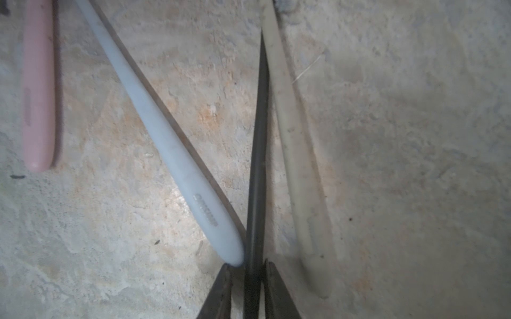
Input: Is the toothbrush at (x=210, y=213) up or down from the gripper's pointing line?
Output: up
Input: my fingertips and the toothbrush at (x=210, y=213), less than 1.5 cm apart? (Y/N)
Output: N.
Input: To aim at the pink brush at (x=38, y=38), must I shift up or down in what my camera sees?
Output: up
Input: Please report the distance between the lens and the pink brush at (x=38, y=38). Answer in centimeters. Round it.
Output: 11
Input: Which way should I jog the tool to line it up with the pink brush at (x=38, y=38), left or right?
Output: left
